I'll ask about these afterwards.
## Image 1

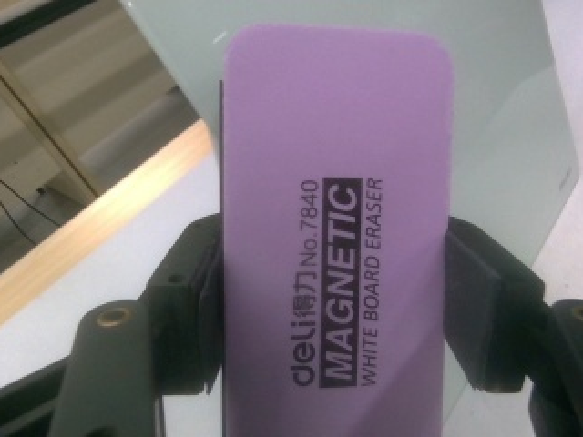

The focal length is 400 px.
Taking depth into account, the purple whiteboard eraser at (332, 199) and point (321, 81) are 2.3 cm apart.
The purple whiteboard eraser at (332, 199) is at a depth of 7.7 cm.
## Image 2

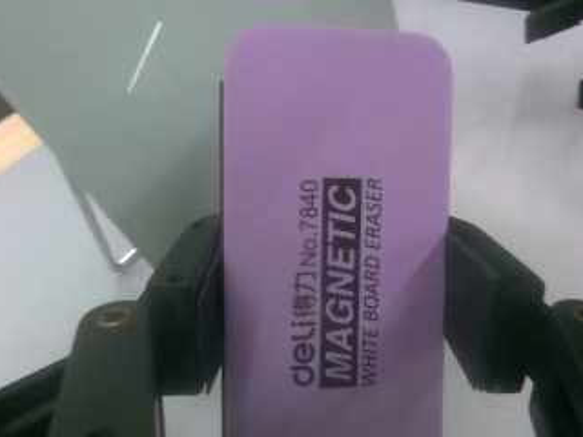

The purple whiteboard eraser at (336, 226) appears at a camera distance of 7.7 cm.
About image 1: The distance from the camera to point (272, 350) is 7.8 cm.
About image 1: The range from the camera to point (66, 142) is 131.6 cm.
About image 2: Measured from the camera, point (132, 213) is 12.7 cm away.
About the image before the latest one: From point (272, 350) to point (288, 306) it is 0.9 cm.
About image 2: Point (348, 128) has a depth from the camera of 7.7 cm.
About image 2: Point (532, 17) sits 30.9 cm from the camera.
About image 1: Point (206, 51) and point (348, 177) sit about 5.6 cm from each other.
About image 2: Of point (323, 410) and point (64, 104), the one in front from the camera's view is point (323, 410).
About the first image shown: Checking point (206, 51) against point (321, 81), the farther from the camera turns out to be point (206, 51).
